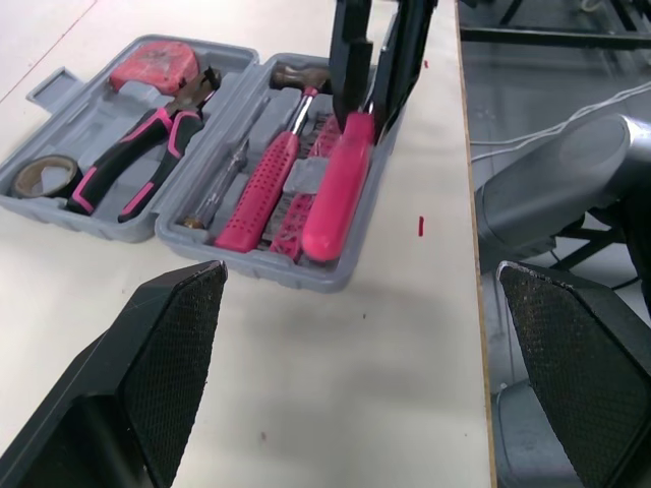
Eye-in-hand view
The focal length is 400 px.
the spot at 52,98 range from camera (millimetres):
295
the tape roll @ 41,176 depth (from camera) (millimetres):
267
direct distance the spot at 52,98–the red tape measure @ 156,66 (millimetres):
79
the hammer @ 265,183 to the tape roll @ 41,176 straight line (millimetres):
155
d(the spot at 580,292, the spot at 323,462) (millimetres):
144
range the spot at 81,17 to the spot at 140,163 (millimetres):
261
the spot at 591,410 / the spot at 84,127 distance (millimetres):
337
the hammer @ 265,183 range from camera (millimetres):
248
